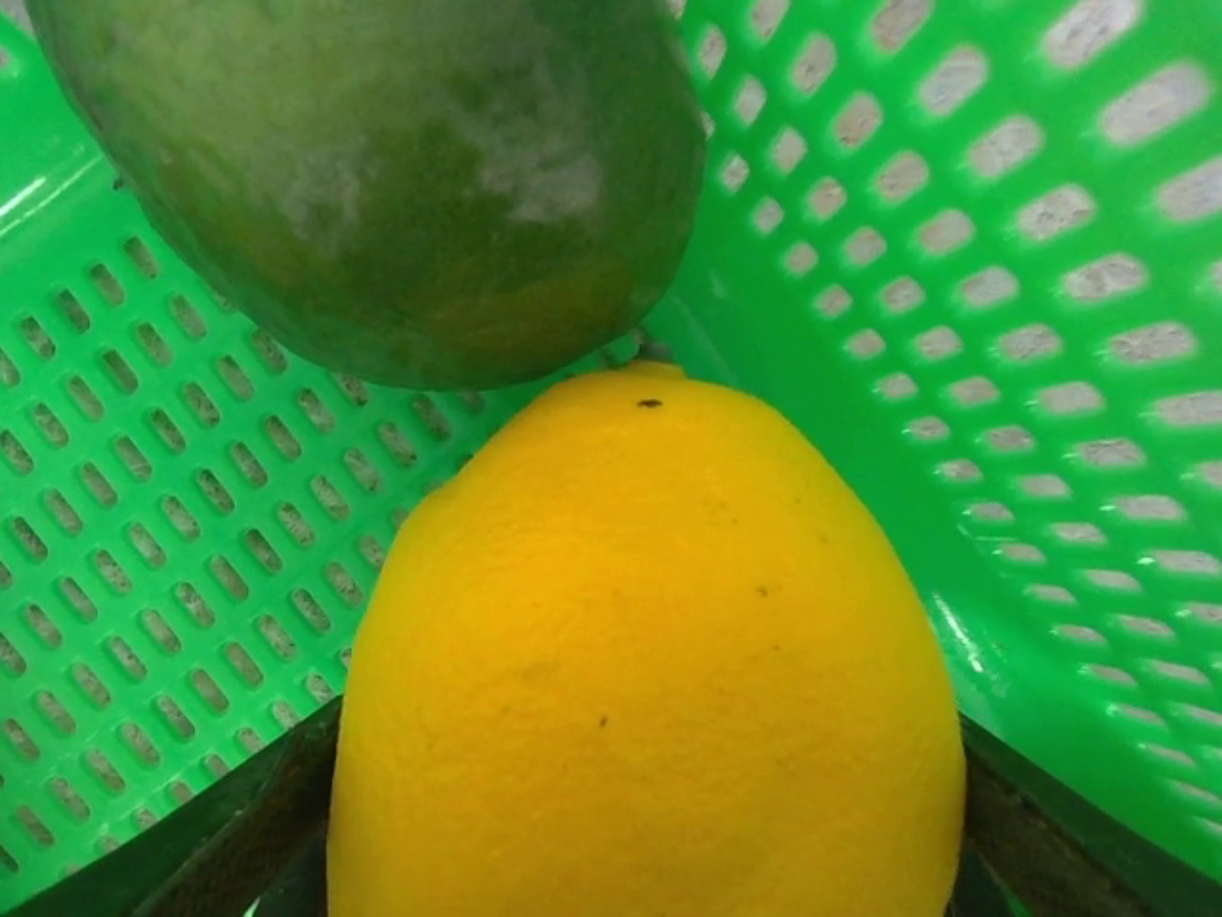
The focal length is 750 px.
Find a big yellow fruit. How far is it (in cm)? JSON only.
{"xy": [648, 669], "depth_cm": 6.4}
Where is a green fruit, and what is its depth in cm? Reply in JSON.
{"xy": [382, 172], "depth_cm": 6.2}
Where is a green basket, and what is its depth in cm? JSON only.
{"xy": [1070, 383], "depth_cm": 7.6}
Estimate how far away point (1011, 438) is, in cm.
8.8
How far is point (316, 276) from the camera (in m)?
0.07
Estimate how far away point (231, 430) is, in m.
0.11
